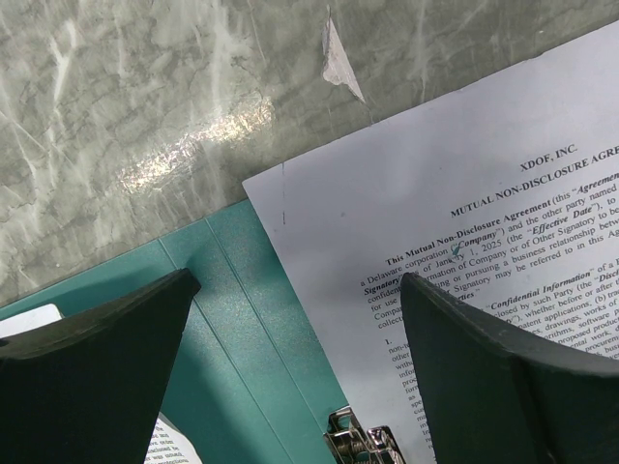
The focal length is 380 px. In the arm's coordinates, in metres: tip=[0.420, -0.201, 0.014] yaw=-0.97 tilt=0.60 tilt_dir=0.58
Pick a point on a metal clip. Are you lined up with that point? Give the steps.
Metal clip: pixel (351, 445)
Where the gripper would land if it went straight down: (293, 278)
Gap right in the image ≈ 0.027 m
Gap up in the image ≈ -0.086 m
Image right, in the arm's axes = (cos(yaw), sin(yaw)) = (cos(-0.97), sin(-0.97)) = (0.565, -0.825)
Image up, in the arm's axes = (-sin(yaw), cos(yaw)) = (0.825, 0.565)
Move = gap right × image right + gap up × image up = 0.027 × (0.565, -0.825) + (-0.086) × (0.825, 0.565) = (-0.056, -0.071) m
New position = tip + move = (0.420, -0.201) + (-0.056, -0.071) = (0.364, -0.272) m
Distance to move = √((-0.056)² + (-0.071)²) = 0.090 m
Lined up (within 0.02 m)? 0.090 ≥ 0.02, so no
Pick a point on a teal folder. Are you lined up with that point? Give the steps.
Teal folder: pixel (252, 393)
Where the gripper would land if it went straight down: (293, 278)
Gap right in the image ≈ -0.019 m
Gap up in the image ≈ -0.057 m
Image right, in the arm's axes = (cos(yaw), sin(yaw)) = (cos(-0.97), sin(-0.97)) = (0.565, -0.825)
Image up, in the arm's axes = (-sin(yaw), cos(yaw)) = (0.825, 0.565)
Move = gap right × image right + gap up × image up = -0.019 × (0.565, -0.825) + (-0.057) × (0.825, 0.565) = (-0.058, -0.017) m
New position = tip + move = (0.420, -0.201) + (-0.058, -0.017) = (0.362, -0.218) m
Distance to move = √((-0.058)² + (-0.017)²) = 0.060 m
Lined up (within 0.02 m)? 0.060 ≥ 0.02, so no
